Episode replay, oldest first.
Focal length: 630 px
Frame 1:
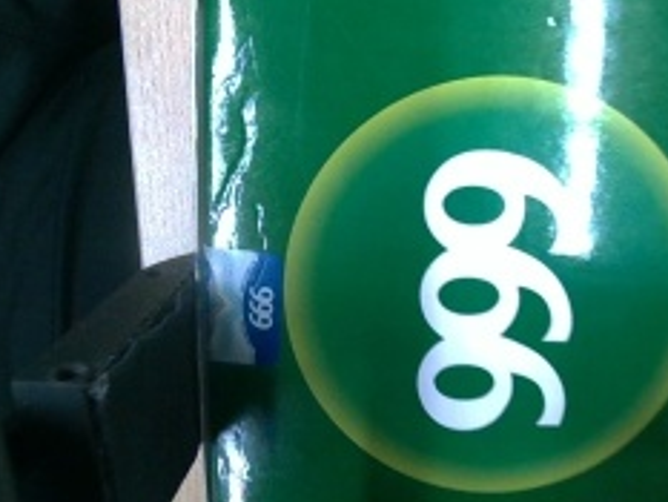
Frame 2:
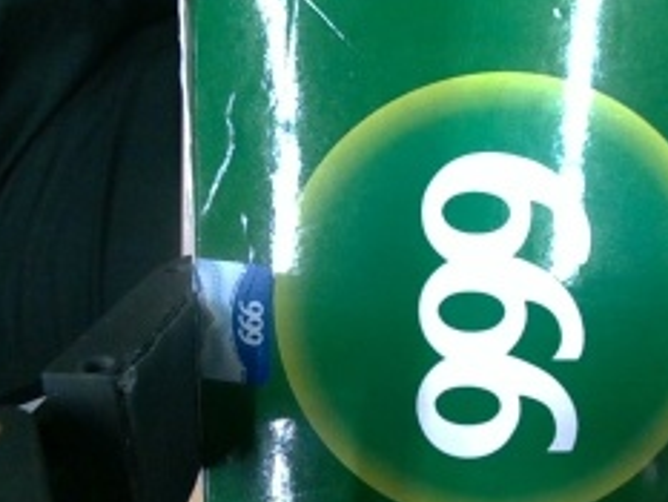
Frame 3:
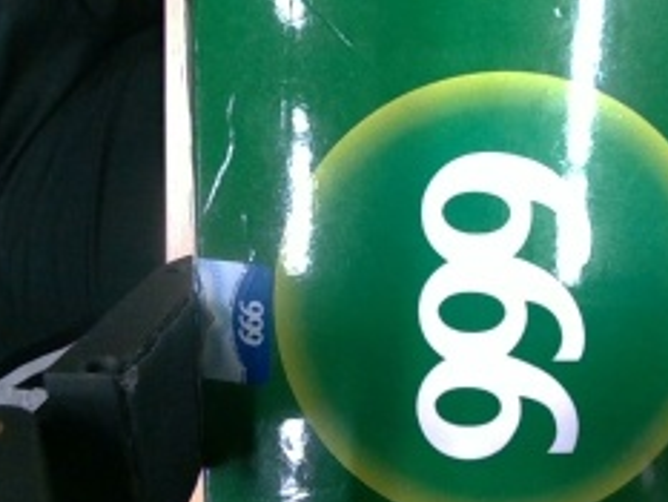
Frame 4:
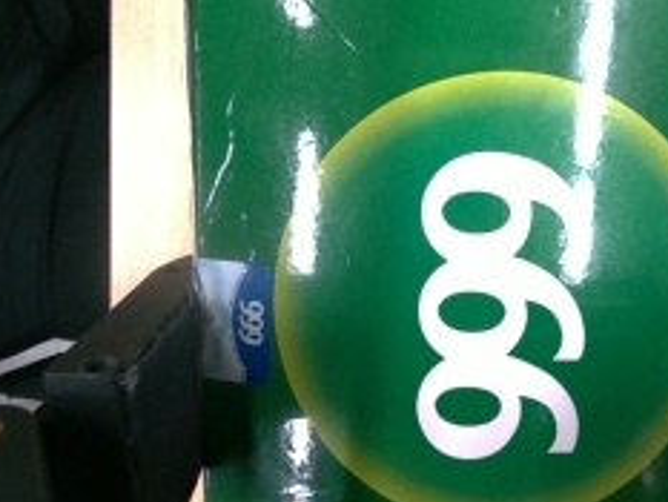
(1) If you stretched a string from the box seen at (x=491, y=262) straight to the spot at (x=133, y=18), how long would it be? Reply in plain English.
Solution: It's about 11.1 inches.
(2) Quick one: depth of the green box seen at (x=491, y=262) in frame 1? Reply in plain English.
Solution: That's 2.7 inches.
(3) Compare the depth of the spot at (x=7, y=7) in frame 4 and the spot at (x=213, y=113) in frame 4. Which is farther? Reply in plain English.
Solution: The spot at (x=7, y=7) in frame 4 is deeper.
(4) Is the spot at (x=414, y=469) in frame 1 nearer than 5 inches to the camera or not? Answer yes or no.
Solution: yes
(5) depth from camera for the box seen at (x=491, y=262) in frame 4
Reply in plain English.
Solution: Maybe 2.8 inches.
